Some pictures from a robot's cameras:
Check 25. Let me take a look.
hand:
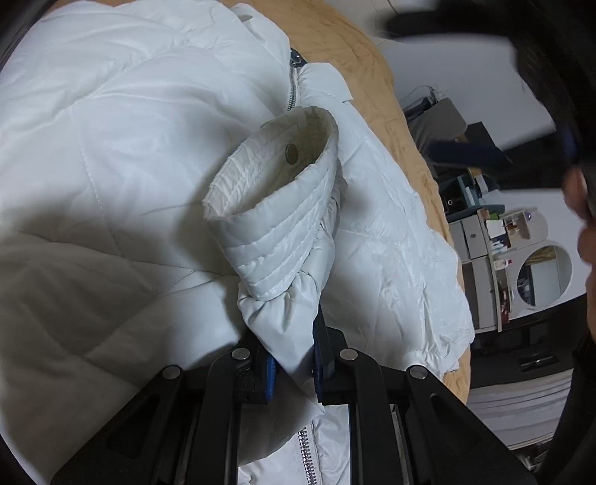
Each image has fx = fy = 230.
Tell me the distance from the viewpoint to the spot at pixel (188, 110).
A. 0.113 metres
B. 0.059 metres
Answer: A.
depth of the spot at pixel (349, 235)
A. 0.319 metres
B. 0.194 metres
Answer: B.
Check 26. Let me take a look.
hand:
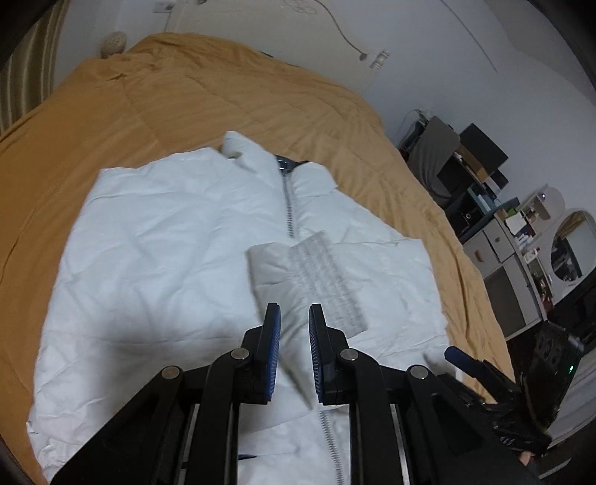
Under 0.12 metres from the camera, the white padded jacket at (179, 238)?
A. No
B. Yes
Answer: A.
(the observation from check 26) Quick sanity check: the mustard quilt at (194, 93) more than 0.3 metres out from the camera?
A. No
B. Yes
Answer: B.
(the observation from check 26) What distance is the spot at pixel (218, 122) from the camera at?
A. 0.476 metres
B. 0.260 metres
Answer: A.
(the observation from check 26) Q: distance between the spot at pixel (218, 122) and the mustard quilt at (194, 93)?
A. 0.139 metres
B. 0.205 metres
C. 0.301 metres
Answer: B.
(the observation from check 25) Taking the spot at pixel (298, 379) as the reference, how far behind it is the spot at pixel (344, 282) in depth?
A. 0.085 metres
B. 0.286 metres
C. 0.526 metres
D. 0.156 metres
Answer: A.
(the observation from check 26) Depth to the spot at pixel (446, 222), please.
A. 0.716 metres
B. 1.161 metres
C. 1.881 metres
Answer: A.
